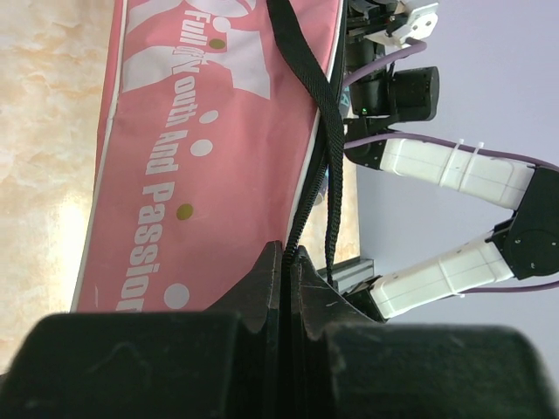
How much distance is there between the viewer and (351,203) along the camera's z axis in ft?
2.657

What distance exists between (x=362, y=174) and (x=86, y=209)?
2.305 feet

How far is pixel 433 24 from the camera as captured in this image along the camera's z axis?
0.390 meters

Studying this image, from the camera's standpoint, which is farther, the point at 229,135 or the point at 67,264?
the point at 67,264

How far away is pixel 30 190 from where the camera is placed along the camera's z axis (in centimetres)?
29.3

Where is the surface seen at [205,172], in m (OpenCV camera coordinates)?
(-0.043, -0.021, 0.188)

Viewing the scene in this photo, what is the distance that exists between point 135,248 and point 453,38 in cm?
85.1

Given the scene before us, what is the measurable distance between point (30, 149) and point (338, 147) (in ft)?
0.911

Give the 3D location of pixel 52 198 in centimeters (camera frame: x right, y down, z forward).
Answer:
(-21.0, -1.0, 30.7)

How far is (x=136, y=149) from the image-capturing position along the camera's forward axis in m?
0.194

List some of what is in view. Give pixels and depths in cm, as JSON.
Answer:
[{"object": "white lettering", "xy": [182, 114], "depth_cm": 20.5}]

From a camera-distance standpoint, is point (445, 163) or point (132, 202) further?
point (445, 163)

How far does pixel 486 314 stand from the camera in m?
0.766

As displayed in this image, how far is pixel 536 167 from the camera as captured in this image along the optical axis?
387 mm

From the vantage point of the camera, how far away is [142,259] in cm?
17.0

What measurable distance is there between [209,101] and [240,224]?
0.275ft

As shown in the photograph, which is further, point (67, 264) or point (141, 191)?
point (67, 264)

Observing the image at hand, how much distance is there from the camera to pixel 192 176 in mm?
187
